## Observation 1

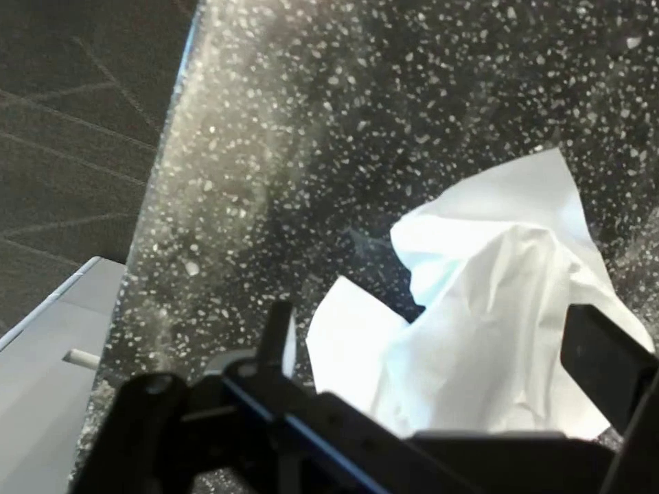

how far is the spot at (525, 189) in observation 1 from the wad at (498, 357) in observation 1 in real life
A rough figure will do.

I'd say 0.06 m.

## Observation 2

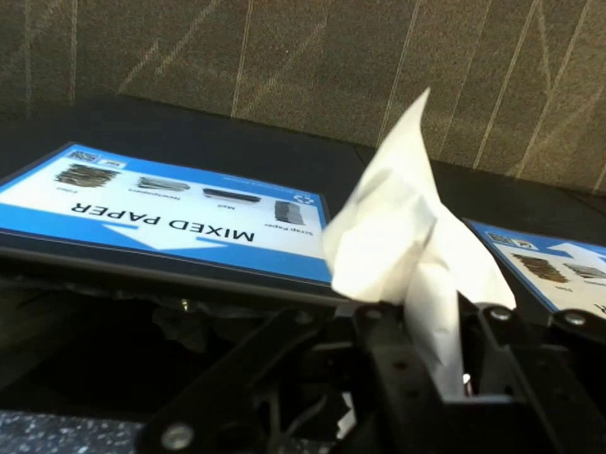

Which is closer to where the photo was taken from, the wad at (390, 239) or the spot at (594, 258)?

The wad at (390, 239) is closest.

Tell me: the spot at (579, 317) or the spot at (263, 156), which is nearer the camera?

Looks like the spot at (579, 317).

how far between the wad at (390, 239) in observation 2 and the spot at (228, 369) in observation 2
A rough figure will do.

0.07 m

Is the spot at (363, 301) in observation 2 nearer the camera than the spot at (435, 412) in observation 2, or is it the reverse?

The nearer one is the spot at (435, 412) in observation 2.

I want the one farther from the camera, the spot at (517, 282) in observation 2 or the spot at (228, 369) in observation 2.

That's the spot at (517, 282) in observation 2.

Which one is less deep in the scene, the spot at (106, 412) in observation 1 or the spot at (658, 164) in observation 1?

I'd say the spot at (658, 164) in observation 1.

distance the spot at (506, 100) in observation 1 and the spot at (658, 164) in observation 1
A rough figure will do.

Estimated: 0.06 m.

